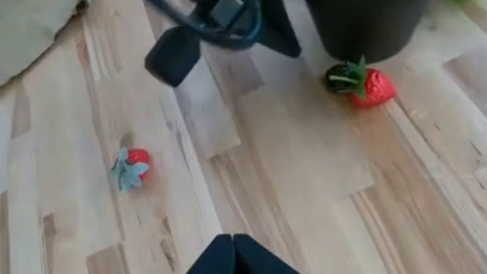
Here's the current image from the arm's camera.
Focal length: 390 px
Input: Which way is the small strawberry at 129,169 from the fingertips, left or right, and how far (centimetres)? No need to be exact. Number only. Use signs: + is right.
Output: -8
Input: How far does the TCP still need to travel forward to reach the level of the small strawberry at 129,169 (centimetres)? No need to be exact. Number only.
Output: 25
